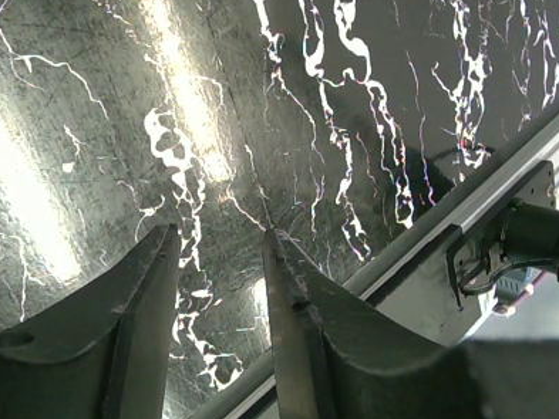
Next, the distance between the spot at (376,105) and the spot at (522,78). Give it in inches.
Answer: 9.1 inches
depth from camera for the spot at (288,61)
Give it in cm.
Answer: 37.2 centimeters
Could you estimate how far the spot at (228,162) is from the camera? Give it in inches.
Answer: 14.0 inches
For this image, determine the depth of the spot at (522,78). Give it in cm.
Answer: 58.4 centimeters
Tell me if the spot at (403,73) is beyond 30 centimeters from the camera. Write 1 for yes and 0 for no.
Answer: 1
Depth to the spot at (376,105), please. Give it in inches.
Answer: 17.4 inches
